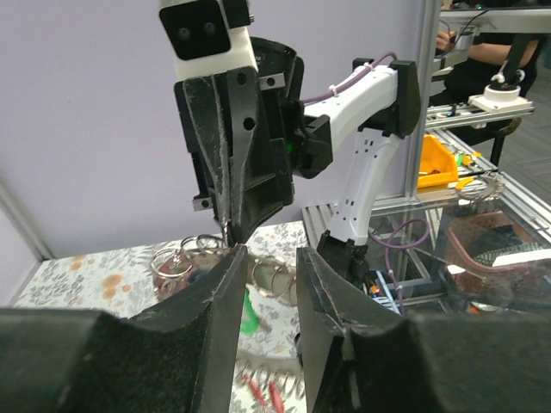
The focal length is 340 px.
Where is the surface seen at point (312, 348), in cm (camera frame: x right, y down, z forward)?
(0.9, 3.5, 8.3)

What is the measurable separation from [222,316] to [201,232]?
0.89 meters

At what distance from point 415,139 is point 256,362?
620 millimetres

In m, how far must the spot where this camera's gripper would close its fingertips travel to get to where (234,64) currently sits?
0.15

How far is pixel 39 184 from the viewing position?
2.701 feet

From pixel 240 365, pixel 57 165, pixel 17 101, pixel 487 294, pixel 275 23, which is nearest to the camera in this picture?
pixel 240 365

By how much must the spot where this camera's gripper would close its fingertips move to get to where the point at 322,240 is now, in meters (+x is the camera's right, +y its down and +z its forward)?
(0.084, 0.034, 0.450)

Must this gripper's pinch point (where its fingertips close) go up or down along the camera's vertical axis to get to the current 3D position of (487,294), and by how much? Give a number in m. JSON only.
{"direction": "down", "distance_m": 0.140}

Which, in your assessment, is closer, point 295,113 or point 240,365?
point 295,113

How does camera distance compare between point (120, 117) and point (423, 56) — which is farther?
point (120, 117)

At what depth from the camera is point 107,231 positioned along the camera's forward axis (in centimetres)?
91.7

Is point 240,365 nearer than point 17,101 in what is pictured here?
Yes

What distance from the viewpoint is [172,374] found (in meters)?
0.05

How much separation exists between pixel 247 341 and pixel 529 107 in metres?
1.32

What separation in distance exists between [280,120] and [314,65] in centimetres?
53.7

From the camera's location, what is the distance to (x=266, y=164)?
241 mm

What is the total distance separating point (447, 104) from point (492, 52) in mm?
262

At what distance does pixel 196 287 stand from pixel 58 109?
2.703 ft

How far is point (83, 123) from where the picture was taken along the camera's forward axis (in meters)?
0.75

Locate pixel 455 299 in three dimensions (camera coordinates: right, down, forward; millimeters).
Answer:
(337, 169, 629)

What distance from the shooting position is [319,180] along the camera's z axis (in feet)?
2.96

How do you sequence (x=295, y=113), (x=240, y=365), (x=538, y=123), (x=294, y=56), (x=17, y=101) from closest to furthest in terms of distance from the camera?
(x=294, y=56), (x=295, y=113), (x=240, y=365), (x=17, y=101), (x=538, y=123)

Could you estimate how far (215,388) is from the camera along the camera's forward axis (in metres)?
0.07

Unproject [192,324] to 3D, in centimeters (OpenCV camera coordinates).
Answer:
(-1.6, 2.2, 6.4)

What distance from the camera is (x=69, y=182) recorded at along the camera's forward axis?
828 mm

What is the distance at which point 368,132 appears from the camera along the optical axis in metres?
0.55

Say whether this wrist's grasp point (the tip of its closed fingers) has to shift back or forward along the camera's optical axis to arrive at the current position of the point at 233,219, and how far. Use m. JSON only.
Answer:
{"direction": "forward", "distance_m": 0.029}
